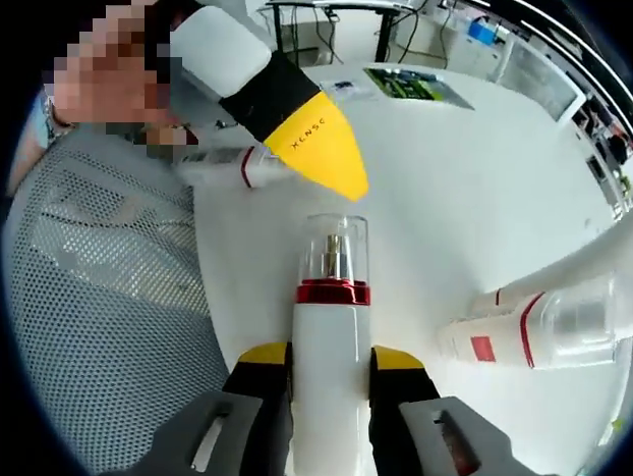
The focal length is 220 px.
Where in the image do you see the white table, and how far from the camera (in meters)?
(430,186), 0.167 meters

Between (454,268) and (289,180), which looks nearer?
(454,268)

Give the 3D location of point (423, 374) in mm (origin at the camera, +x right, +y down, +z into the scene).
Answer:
(43, 56, 67)

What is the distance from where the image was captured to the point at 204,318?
0.131m

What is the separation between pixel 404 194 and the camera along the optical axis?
16.4cm

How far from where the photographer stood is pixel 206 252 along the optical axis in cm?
15.1

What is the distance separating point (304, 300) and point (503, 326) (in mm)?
93

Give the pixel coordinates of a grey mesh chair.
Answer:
(96,318)

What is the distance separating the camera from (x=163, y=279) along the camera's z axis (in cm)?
13.2

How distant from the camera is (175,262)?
14.3cm

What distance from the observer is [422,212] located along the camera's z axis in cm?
15.7

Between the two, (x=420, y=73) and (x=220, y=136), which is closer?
(x=220, y=136)

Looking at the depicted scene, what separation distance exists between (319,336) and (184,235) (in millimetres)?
138

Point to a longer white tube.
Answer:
[590, 263]

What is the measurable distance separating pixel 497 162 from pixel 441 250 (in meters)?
0.171

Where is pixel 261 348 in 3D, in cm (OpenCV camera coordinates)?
(-2.8, 5.3, 9.3)

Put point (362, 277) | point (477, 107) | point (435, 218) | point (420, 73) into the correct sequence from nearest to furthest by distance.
point (362, 277) < point (435, 218) < point (477, 107) < point (420, 73)

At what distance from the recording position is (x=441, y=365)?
0.360 ft

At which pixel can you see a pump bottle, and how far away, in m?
[331, 349], 0.086 m

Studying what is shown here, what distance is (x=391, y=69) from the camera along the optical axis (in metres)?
0.273

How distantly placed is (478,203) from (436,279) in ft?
0.319

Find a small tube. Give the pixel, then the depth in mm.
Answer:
(234,167), 151 mm
